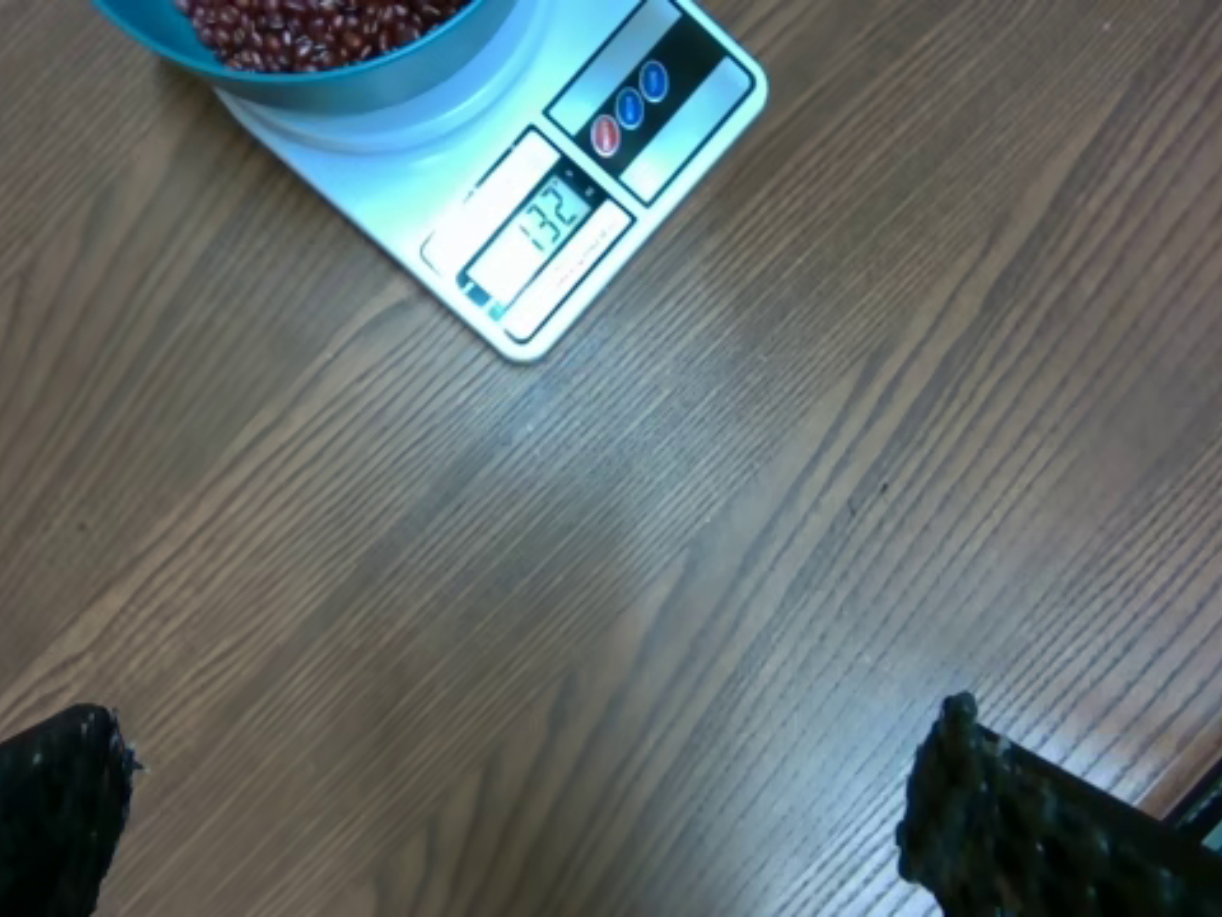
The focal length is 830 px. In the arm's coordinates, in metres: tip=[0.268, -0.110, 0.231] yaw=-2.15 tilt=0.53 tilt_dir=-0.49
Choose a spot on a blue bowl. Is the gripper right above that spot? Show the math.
Blue bowl: at (383, 80)
Going straight down, the gripper lands at: (557, 586)
Gap right in the picture ≈ -0.053 m
Gap up in the picture ≈ 0.164 m
Picture right, in the arm's axes = (cos(yaw), sin(yaw)) = (cos(-2.15), sin(-2.15)) = (-0.547, -0.837)
Picture up, in the arm's axes = (-sin(yaw), cos(yaw)) = (0.837, -0.547)
Move = gap right * picture right + gap up * picture up = -0.053 * (-0.547, -0.837) + 0.164 * (0.837, -0.547) = (0.166, -0.045) m
New position = tip + move = (0.268, -0.110) + (0.166, -0.045) = (0.434, -0.155) m
Distance to move = sqrt(0.166^2 + (-0.045)^2) = 0.172 m
Lined up (within 0.02 m)? 0.172 >= 0.02, so no
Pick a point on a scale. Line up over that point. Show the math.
Scale: at (512, 179)
Going straight down, the gripper lands at: (557, 586)
Gap right in the picture ≈ -0.017 m
Gap up in the picture ≈ 0.158 m
Picture right, in the arm's axes = (cos(yaw), sin(yaw)) = (cos(-2.15), sin(-2.15)) = (-0.547, -0.837)
Picture up, in the arm's axes = (-sin(yaw), cos(yaw)) = (0.837, -0.547)
Move = gap right * picture right + gap up * picture up = -0.017 * (-0.547, -0.837) + 0.158 * (0.837, -0.547) = (0.142, -0.072) m
New position = tip + move = (0.268, -0.110) + (0.142, -0.072) = (0.410, -0.182) m
Distance to move = sqrt(0.142^2 + (-0.072)^2) = 0.159 m
Lined up to begin with (within 0.02 m)? 0.159 >= 0.02, so no
